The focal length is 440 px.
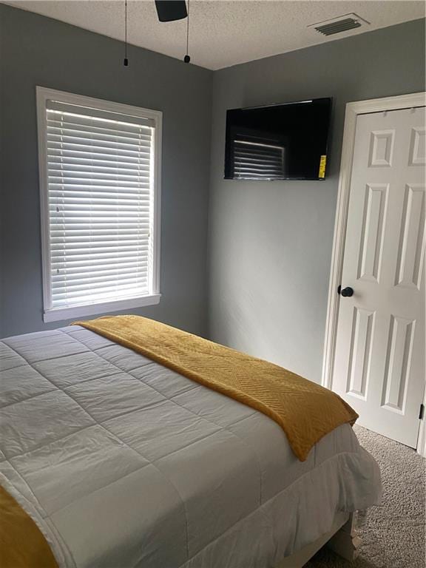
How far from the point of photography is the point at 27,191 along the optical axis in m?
2.84

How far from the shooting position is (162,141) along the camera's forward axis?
11.5ft

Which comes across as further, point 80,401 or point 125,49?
point 125,49

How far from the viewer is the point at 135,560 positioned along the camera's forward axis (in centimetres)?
111

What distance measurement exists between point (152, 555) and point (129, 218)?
2.65 meters

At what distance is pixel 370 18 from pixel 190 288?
7.83 feet

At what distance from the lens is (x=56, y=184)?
2986mm

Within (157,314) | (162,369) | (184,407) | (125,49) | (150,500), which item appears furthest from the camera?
(157,314)

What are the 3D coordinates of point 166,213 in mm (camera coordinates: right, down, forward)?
(-390, -586, 3648)

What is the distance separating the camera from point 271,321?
3600mm

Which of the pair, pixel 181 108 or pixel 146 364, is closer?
pixel 146 364

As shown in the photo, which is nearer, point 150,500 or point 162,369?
point 150,500

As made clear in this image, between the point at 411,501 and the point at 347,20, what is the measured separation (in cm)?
276

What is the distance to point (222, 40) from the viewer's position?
3.04 m

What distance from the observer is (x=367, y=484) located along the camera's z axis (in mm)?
1813

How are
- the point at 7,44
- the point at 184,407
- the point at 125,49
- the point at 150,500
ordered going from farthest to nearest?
the point at 125,49
the point at 7,44
the point at 184,407
the point at 150,500

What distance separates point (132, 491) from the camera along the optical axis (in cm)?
120

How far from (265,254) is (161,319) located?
1043 mm

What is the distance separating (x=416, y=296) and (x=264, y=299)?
4.01ft

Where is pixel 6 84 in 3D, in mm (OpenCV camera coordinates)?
(-1255, -1210, 2668)

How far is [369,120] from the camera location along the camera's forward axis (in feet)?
9.37

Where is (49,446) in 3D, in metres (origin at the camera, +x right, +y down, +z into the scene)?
(-0.52, 0.51, 1.39)

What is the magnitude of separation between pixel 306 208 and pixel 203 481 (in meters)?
2.40
